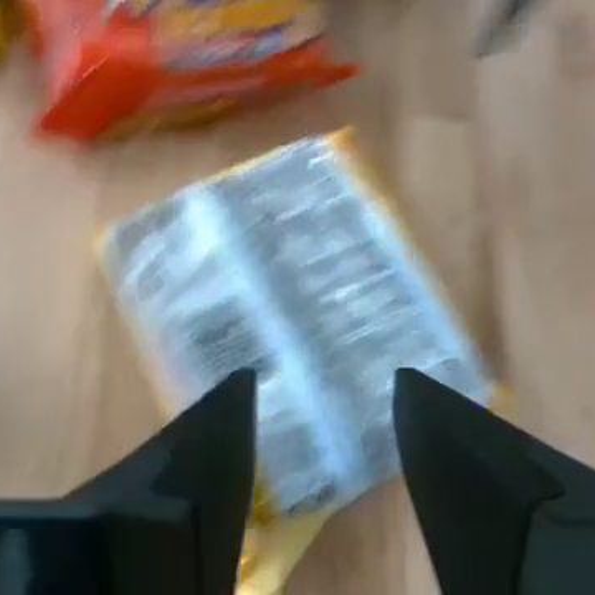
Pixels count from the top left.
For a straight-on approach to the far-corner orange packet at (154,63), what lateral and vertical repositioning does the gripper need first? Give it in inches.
left: 2.5, up: 2.8
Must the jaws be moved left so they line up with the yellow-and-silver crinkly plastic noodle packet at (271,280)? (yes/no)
yes
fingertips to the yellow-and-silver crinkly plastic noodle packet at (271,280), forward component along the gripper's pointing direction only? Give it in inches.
3.2
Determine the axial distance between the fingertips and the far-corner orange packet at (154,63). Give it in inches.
5.4
